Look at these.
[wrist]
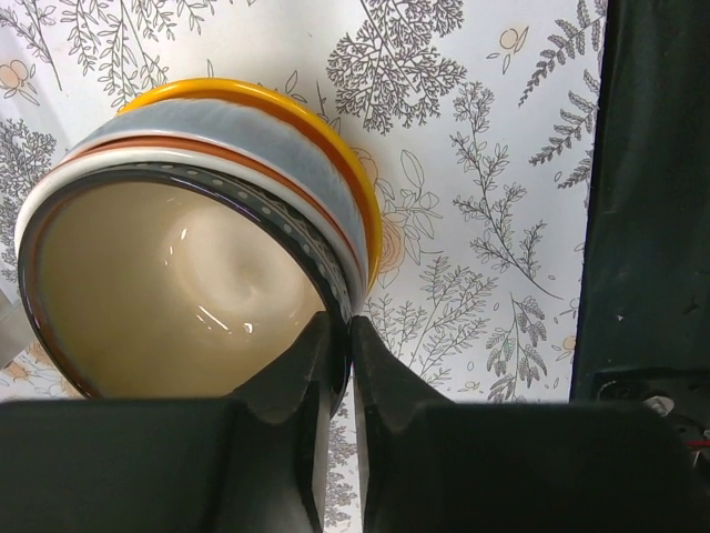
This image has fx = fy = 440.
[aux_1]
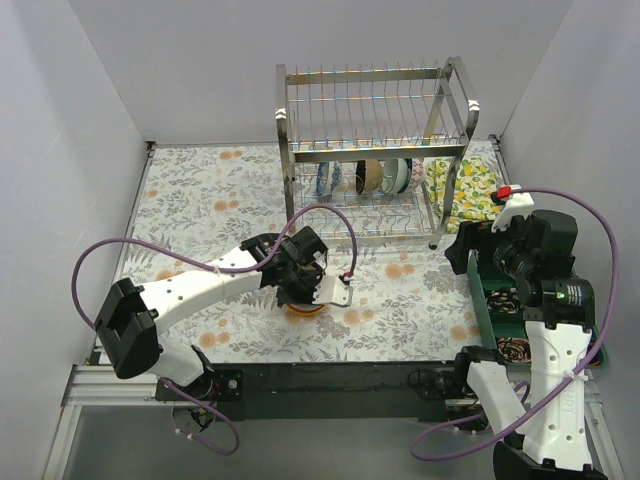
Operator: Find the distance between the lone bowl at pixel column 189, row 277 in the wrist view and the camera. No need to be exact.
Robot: 0.18 meters
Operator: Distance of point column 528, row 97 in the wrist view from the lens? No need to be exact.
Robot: 0.19 meters
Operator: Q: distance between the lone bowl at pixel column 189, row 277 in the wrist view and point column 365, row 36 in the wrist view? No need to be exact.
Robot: 0.13 meters
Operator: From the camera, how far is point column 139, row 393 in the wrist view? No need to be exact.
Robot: 0.17 meters
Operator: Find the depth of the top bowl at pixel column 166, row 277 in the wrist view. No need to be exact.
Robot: 0.17 meters
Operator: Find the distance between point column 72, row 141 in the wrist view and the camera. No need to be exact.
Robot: 0.22 meters
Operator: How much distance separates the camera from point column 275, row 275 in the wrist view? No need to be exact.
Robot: 0.17 meters
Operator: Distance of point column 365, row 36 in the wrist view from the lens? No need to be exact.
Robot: 0.19 meters
